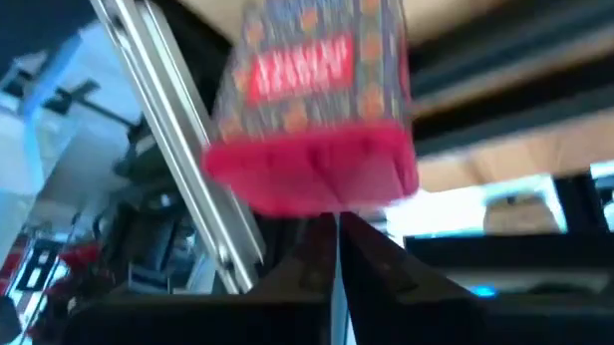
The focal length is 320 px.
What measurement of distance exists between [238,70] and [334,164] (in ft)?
0.173

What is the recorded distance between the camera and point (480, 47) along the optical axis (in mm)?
133

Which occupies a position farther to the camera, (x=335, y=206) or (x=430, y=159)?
(x=430, y=159)

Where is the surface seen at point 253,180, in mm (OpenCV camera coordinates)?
(-17, 3, 101)

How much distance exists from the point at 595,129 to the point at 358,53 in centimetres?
15.7

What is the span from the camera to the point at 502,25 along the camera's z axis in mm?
128

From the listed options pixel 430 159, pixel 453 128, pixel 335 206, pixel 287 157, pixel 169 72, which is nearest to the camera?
pixel 287 157

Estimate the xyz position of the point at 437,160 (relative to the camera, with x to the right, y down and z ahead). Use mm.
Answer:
(88, -8, 218)

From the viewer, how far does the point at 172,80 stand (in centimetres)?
14.8

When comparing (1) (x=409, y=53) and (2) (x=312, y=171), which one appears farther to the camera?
(1) (x=409, y=53)

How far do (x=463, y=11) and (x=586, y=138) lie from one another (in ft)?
0.367

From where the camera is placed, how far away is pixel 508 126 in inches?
6.86

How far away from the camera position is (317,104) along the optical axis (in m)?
0.097

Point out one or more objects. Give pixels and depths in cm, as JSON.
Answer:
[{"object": "metal frame rail", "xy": [181, 162], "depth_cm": 14.4}]

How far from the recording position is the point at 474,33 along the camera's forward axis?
0.137 metres

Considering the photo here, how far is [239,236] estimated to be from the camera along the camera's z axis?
0.152 meters

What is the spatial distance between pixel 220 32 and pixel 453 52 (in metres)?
0.109

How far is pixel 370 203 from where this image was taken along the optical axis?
0.363 ft
